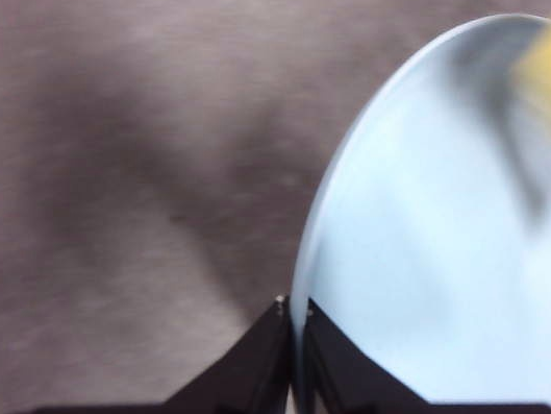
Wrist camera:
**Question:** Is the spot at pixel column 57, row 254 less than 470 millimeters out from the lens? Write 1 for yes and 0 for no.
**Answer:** 1

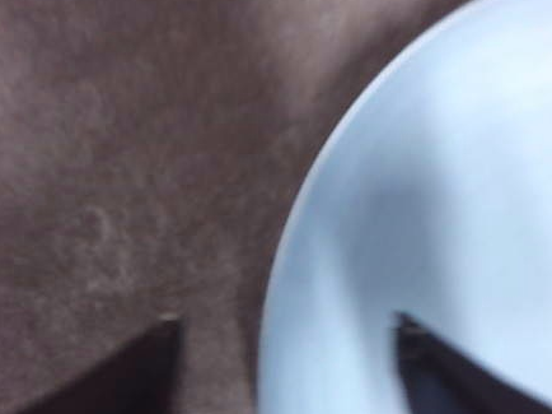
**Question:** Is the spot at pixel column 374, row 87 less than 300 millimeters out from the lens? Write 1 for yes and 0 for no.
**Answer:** 1

